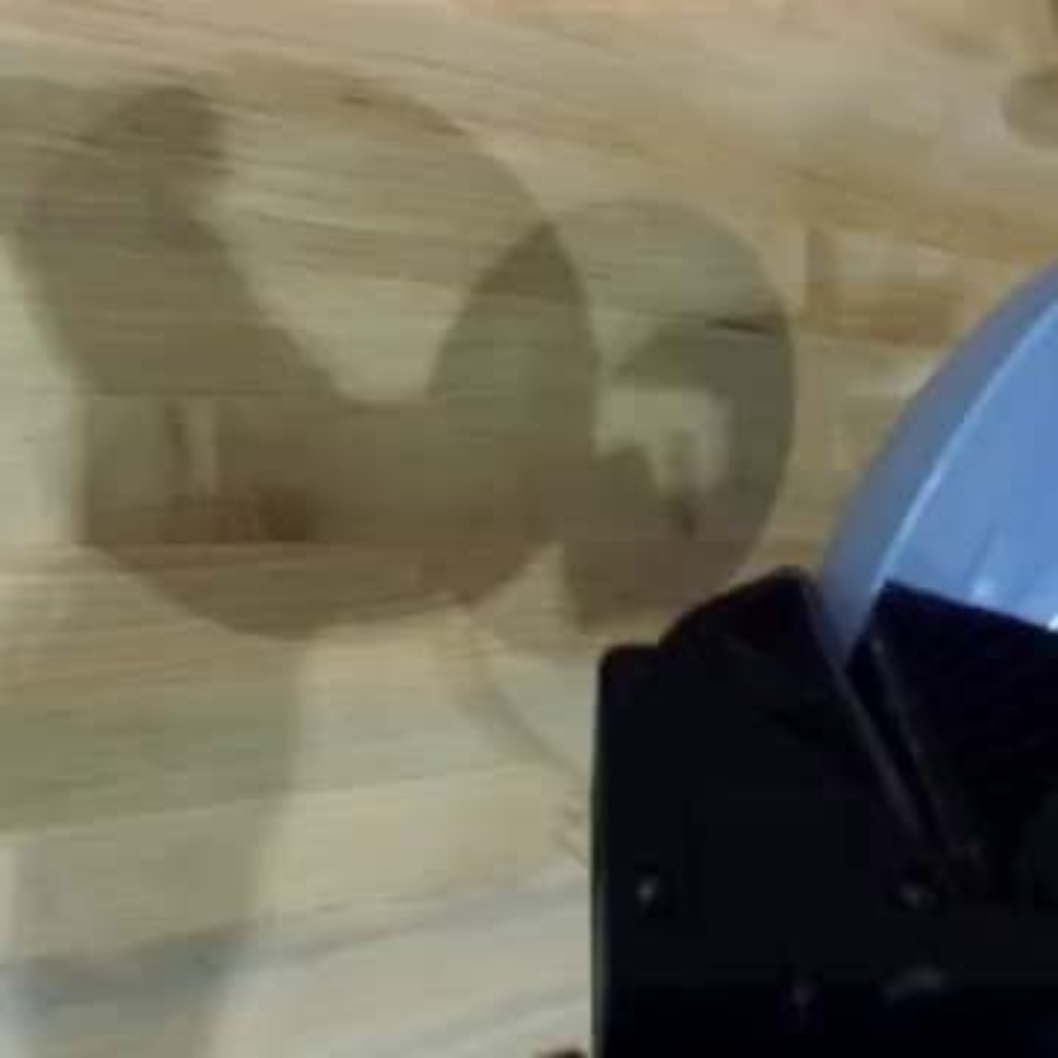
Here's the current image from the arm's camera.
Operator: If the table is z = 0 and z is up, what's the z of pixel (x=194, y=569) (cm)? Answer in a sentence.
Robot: It's 0.0cm up.
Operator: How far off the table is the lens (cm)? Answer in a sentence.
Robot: It's 35.8cm up.
